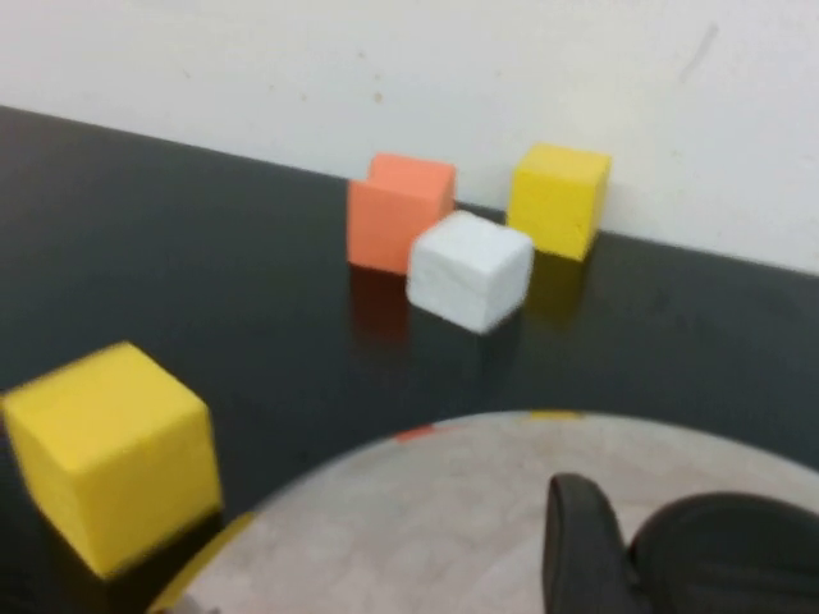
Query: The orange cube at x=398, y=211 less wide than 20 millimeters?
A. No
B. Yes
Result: A
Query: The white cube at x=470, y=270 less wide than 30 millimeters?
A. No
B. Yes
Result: A
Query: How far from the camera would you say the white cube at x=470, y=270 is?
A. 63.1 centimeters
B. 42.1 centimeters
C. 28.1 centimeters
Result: C
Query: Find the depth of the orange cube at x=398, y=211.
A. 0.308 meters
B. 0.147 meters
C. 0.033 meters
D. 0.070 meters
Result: A
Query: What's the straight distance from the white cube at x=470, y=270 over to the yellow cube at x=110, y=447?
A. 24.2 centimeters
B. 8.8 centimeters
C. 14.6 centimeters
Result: C
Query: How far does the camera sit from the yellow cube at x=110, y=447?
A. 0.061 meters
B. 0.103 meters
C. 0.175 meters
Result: C
